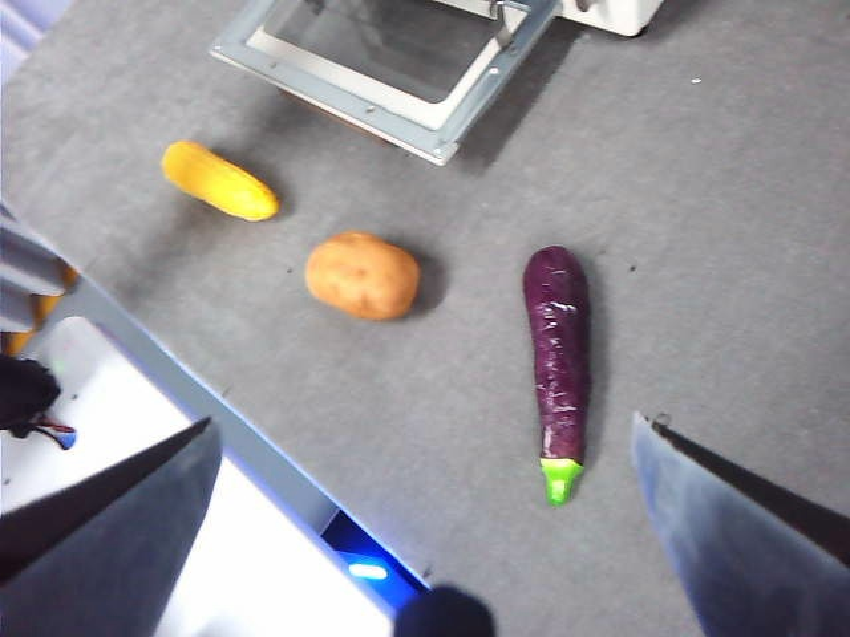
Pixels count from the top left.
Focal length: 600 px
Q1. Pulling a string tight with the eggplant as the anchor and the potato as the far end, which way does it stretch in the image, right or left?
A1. Left

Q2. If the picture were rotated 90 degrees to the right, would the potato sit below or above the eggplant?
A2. Above

